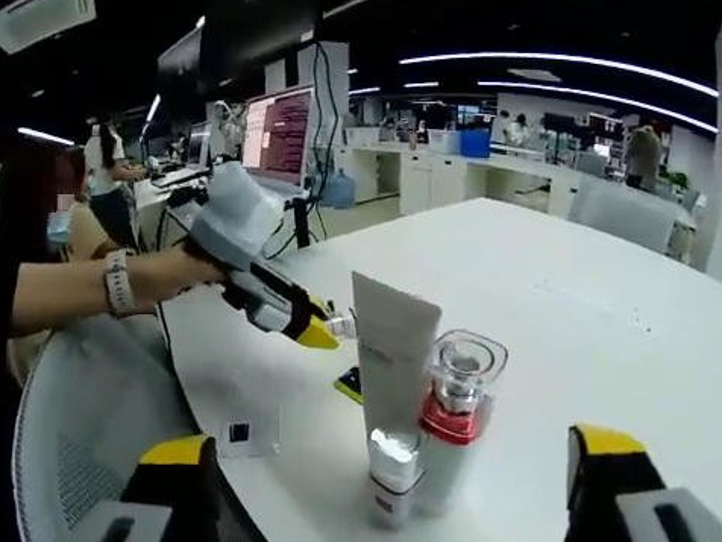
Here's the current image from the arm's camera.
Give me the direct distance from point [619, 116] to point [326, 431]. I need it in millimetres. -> I'd say 5857 millimetres.
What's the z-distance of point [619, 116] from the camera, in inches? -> That's 134.3 inches.
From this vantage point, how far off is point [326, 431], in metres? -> Somewhere near 0.288 metres.
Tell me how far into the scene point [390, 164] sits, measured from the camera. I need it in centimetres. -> 379.6 centimetres from the camera.
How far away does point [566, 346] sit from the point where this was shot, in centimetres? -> That's 36.8 centimetres.
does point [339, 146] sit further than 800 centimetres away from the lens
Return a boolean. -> False
